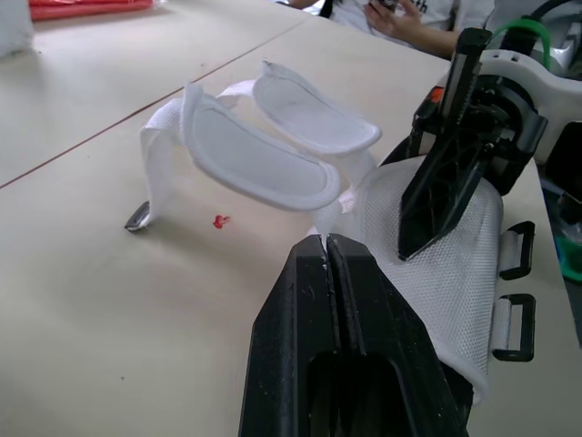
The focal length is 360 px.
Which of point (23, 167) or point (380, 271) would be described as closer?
point (380, 271)

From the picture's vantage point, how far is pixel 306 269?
7.3 cm

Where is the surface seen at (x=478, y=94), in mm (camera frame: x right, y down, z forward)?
(100, -66, 189)

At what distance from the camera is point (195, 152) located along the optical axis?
0.428 ft

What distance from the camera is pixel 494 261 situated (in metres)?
0.160

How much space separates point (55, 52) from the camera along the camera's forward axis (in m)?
0.358

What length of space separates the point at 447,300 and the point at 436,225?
0.034 m

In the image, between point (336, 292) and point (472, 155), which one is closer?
point (336, 292)

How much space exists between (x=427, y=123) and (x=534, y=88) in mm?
56

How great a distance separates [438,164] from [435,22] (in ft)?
3.529

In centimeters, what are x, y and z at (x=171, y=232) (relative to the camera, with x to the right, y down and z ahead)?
(-7.4, 0.8, 22.1)

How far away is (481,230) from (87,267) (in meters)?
0.201

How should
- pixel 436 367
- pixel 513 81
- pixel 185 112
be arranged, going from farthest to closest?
1. pixel 513 81
2. pixel 185 112
3. pixel 436 367

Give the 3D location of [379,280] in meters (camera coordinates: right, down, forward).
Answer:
(0.017, 0.012, 0.070)

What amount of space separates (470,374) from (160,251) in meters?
0.167

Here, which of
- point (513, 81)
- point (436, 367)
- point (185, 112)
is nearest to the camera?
point (436, 367)

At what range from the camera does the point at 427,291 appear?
0.145 m

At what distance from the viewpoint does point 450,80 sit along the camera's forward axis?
0.578 ft

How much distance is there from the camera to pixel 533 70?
183 millimetres

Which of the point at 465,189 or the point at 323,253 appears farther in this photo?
the point at 465,189

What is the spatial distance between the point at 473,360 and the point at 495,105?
0.131 meters

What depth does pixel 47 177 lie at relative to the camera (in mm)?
235

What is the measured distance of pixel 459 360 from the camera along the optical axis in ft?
0.422
